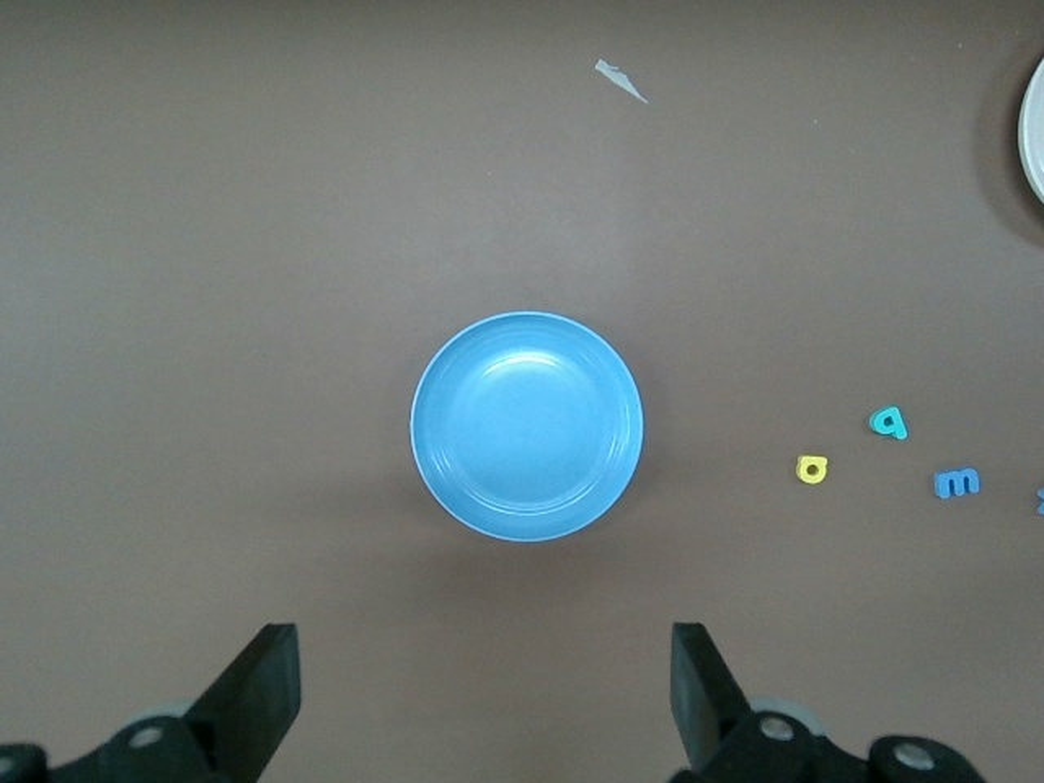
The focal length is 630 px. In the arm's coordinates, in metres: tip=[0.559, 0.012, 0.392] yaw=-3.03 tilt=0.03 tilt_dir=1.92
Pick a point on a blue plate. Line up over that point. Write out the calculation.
Blue plate: pixel (527, 403)
Where the gripper would land: (512, 416)
Offset right in the image ~ 0.013 m
Offset up in the image ~ 0.012 m
Image right, in the arm's axes = (cos(yaw), sin(yaw)) = (cos(-3.03), sin(-3.03)) = (-0.994, -0.111)
Image up, in the arm's axes = (-sin(yaw), cos(yaw)) = (0.111, -0.994)
Move = offset right * image right + offset up * image up = 0.013 * (-0.994, -0.111) + 0.012 * (0.111, -0.994) = (-0.012, -0.013) m
New position = tip + move = (0.559, 0.012) + (-0.012, -0.013) = (0.547, -0.001) m
Length of the move = sqrt((-0.012)**2 + (-0.013)**2) = 0.018 m
Lined up before the move (within 0.02 m)? 0.018 < 0.02, so yes
